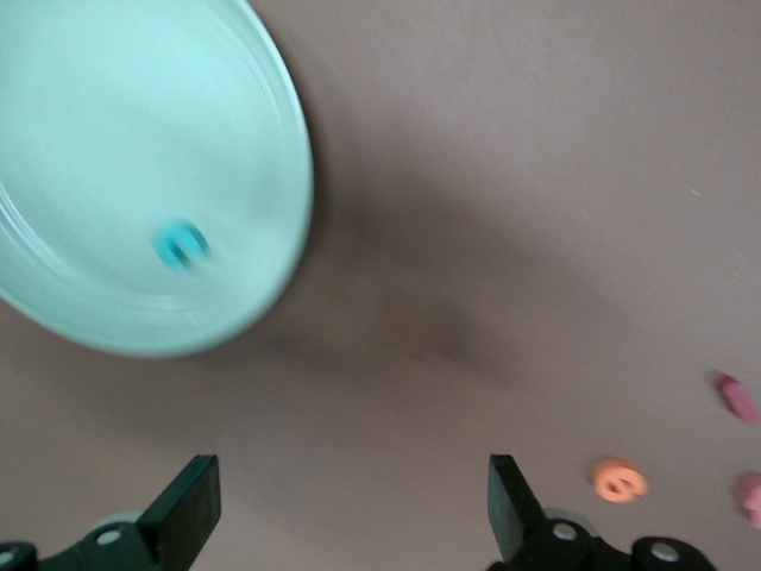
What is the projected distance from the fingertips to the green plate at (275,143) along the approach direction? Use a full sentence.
Only counting the approach direction, the green plate at (275,143) is forward of the fingertip plane by 65 mm.
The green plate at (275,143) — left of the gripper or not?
yes
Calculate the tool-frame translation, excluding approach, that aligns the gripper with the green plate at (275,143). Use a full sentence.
The alignment correction needed for the green plate at (275,143) in the gripper's frame is 41 mm to the left and 127 mm up.
